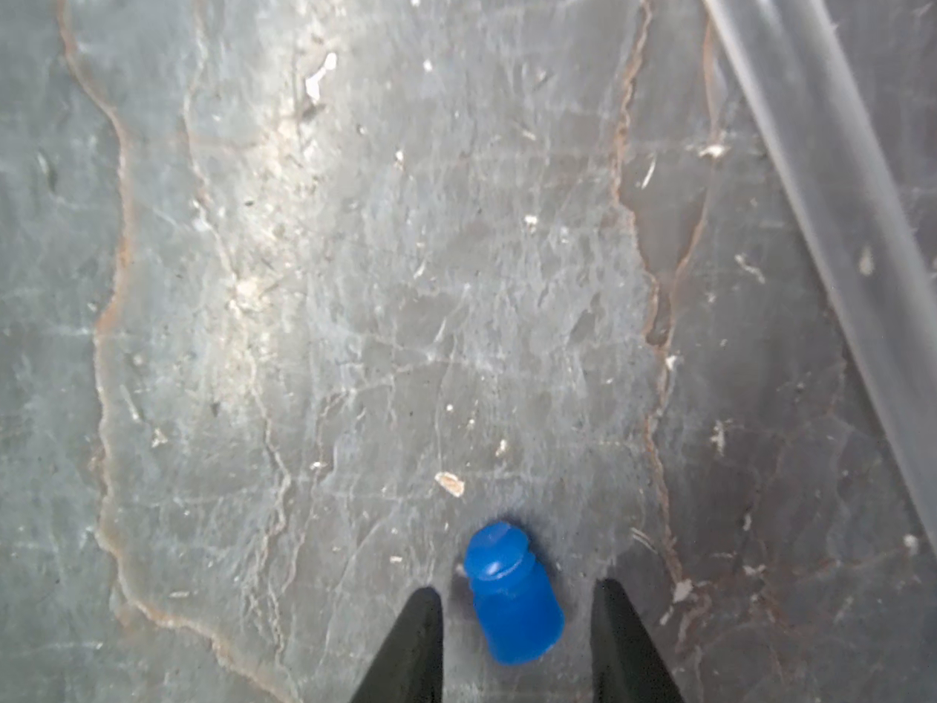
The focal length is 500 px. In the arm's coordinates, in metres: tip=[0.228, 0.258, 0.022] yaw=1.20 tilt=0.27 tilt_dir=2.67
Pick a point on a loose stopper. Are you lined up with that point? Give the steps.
Loose stopper: at (515, 609)
Where the gripper would land: (511, 604)
Offset right in the picture ≈ 0.002 m
Offset up in the picture ≈ -0.002 m
Picture right, in the arm's axes = (cos(yaw), sin(yaw)) = (cos(1.20), sin(1.20)) = (0.362, 0.932)
Picture up, in the arm's axes = (-sin(yaw), cos(yaw)) = (-0.932, 0.362)
Move = offset right × picture right + offset up × picture up = 0.002 × (0.362, 0.932) + (-0.002) × (-0.932, 0.362) = (0.003, 0.001) m
Target = tip + move = (0.228, 0.258) + (0.003, 0.001) = (0.231, 0.259) m
Distance to move = √(0.003² + 0.001²) = 0.003 m
Lined up (within 0.02 m)? 0.003 < 0.02, so yes
